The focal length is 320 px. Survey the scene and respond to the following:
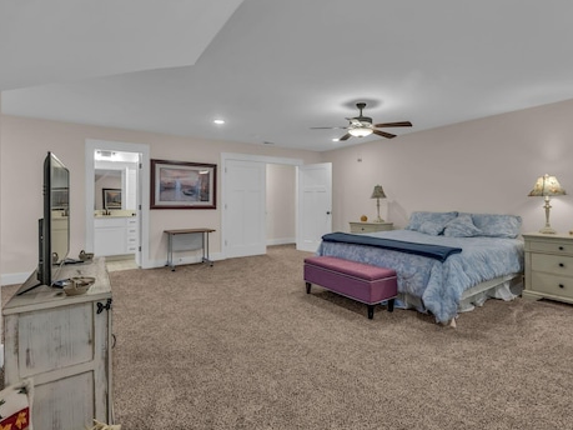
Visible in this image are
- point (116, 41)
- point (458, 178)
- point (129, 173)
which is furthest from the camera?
point (129, 173)

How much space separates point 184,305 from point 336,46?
2.96 meters

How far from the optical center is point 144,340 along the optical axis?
2.75 m

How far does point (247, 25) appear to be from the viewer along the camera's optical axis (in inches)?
83.5

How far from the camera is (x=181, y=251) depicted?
19.1 ft

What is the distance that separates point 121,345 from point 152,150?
3.76 metres

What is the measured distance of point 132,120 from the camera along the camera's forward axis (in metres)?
4.73

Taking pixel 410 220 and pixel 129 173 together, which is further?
pixel 129 173

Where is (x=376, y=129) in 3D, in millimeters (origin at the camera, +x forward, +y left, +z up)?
(4192, -1207, 1147)

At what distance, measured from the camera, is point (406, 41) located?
2.30m

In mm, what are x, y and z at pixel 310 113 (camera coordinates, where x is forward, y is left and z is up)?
(4225, -327, 1361)

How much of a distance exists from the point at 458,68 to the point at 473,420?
266 centimetres

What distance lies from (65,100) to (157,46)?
10.7ft

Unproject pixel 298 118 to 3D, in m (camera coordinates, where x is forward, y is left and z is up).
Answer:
(4.49, -0.19, 1.37)

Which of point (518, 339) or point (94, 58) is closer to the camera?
point (94, 58)

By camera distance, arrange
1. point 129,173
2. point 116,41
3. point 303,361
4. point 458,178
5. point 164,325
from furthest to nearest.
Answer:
point 129,173 > point 458,178 > point 164,325 > point 303,361 > point 116,41

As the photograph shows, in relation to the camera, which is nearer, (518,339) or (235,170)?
(518,339)

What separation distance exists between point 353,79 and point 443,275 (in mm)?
2035

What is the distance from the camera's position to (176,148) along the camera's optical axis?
583 cm

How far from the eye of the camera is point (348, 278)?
3.26 m

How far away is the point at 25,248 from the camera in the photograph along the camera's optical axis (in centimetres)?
475

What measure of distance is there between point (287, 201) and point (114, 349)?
6247mm

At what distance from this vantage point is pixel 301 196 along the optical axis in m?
7.17
